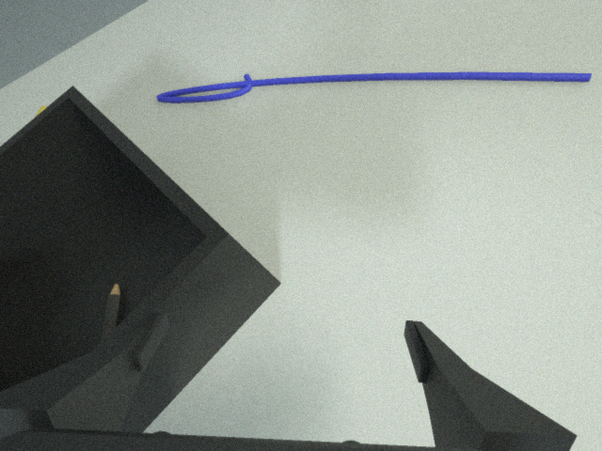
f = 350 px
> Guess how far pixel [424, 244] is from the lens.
Somewhere near 19.4 cm.
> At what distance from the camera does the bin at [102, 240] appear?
Looks like 24.9 cm.
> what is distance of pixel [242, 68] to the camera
Depth: 29.5 cm.
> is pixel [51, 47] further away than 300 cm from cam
No
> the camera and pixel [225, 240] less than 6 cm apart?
No
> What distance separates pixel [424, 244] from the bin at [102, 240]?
Straight line: 21.5 cm.
